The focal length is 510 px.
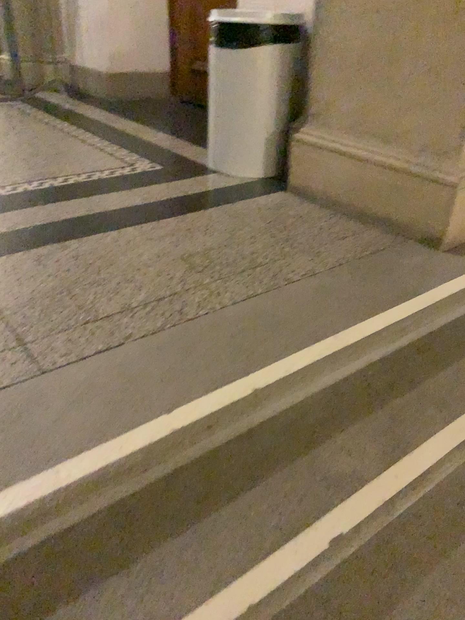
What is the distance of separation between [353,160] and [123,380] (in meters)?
1.38

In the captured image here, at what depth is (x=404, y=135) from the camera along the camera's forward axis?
6.17 ft

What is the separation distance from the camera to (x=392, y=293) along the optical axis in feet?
5.28

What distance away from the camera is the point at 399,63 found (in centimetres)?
183

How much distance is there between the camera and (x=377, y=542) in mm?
1218

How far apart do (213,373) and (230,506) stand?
30 cm

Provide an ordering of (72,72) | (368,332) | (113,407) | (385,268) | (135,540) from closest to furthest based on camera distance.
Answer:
(135,540)
(113,407)
(368,332)
(385,268)
(72,72)

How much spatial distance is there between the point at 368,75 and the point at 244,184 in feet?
2.64

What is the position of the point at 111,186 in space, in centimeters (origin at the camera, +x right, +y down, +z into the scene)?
(-57, -55, 243)

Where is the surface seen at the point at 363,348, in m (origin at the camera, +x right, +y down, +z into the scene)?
(0.37, 0.13, 1.43)

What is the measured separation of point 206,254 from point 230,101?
1026mm

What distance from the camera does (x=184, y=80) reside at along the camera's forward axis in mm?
4316

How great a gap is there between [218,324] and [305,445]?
400 mm

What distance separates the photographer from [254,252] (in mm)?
1840

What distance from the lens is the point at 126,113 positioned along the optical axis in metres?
3.90

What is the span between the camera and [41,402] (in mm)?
1131

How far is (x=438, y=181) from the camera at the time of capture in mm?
1802

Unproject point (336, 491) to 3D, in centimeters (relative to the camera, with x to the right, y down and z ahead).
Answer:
(23, 42, 114)

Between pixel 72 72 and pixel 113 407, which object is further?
pixel 72 72

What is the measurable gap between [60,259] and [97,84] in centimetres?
328

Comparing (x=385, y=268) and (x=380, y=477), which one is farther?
(x=385, y=268)

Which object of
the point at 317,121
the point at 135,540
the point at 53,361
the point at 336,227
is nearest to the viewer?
the point at 135,540

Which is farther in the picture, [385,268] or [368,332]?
[385,268]
